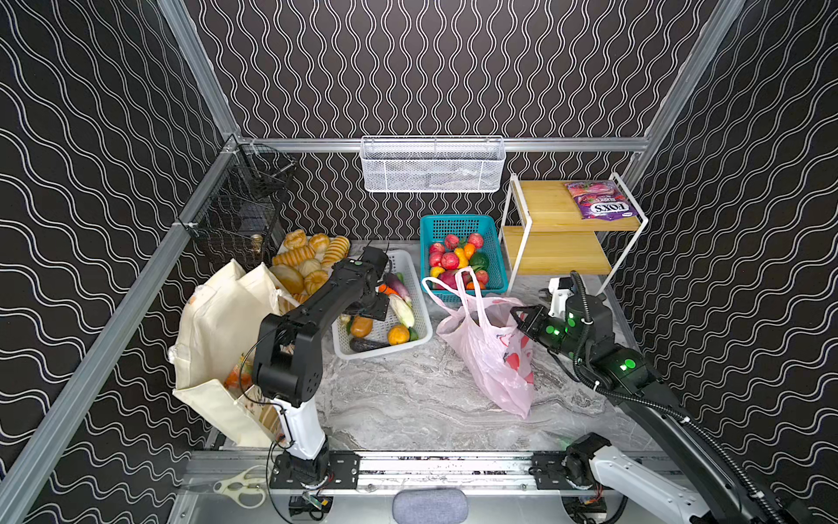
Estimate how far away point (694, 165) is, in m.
0.797
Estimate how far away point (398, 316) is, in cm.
97.7
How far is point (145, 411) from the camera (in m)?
0.646
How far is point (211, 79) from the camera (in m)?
0.810
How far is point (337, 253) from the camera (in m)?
1.152
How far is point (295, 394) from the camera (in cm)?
49.7
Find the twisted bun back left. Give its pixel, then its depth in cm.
(294, 239), 118.0 cm
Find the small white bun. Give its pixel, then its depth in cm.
(307, 267), 109.1 cm
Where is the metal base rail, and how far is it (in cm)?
(501, 471), 76.9 cm
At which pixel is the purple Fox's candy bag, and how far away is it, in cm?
(603, 199), 82.2 cm
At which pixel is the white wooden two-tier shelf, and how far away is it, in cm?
(550, 227), 80.5 cm
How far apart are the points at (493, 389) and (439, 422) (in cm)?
17.5
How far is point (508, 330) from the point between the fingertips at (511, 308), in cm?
6.0
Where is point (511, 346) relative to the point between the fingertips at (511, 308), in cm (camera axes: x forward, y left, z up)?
4.4, -1.2, -9.6
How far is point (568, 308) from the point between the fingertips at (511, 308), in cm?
19.9
